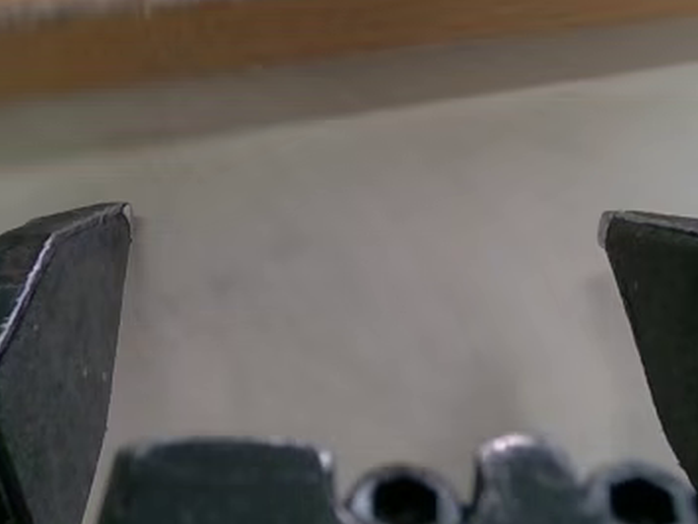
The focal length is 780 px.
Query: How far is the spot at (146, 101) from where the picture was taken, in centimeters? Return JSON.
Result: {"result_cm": 12.2}
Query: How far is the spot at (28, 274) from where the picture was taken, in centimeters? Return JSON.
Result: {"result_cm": 7.2}
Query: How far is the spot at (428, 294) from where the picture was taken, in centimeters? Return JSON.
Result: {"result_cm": 11.9}
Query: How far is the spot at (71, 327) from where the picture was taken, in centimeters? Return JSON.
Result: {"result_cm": 7.8}
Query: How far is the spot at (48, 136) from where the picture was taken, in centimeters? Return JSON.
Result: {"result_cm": 11.5}
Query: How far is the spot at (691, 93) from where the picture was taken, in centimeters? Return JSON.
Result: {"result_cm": 15.1}
